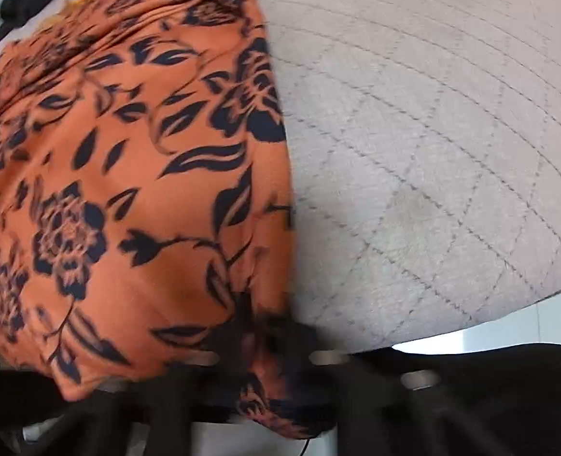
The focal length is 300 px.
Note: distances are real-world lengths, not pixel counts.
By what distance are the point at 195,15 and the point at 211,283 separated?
203 millimetres

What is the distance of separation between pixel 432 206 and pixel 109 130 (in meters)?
0.186

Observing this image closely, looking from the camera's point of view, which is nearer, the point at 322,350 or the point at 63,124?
the point at 322,350

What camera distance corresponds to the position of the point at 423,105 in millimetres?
132

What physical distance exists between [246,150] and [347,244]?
0.062 m

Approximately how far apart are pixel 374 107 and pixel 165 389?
0.487 feet

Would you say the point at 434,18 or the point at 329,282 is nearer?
the point at 329,282

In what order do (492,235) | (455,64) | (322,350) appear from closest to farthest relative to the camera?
1. (322,350)
2. (492,235)
3. (455,64)

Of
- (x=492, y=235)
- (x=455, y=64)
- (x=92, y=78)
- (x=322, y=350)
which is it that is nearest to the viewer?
(x=322, y=350)

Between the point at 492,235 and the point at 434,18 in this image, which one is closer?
the point at 492,235

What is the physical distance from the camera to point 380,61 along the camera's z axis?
14.5 centimetres

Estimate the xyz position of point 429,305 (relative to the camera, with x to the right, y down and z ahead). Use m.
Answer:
(0.066, 0.034, 0.115)

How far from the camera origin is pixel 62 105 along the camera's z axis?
16.5 cm

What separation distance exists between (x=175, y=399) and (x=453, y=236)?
0.125 metres

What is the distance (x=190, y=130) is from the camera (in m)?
0.143

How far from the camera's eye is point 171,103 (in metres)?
0.151

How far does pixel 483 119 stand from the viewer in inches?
4.91

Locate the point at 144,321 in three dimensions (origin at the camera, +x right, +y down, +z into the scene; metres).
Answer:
(-0.063, 0.045, 0.123)

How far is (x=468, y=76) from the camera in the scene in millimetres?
132

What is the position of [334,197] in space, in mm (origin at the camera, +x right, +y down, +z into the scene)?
(24, -13, 131)

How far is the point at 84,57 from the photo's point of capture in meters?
0.191

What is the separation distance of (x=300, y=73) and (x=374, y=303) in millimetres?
127

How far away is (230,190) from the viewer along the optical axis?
0.425 ft
